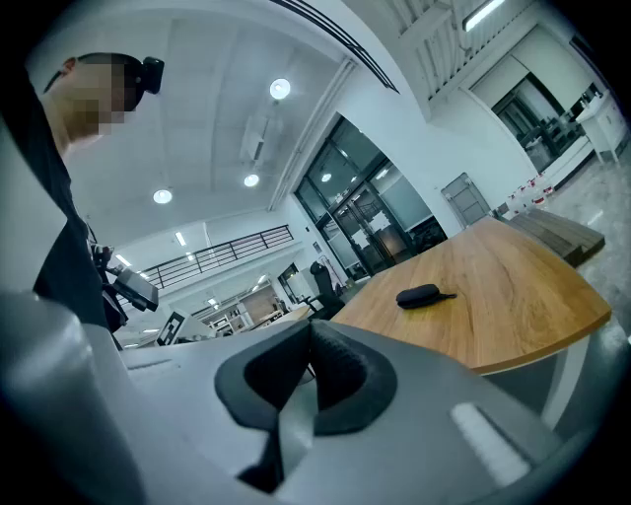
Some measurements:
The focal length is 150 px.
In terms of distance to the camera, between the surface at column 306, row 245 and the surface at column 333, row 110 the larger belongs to the surface at column 306, row 245.
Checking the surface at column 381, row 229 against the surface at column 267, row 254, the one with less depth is the surface at column 381, row 229.
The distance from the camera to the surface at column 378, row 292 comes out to 82 cm.
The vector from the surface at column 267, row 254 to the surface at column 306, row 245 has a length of 151 cm.
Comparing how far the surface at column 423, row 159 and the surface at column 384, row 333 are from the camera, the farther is the surface at column 423, row 159.
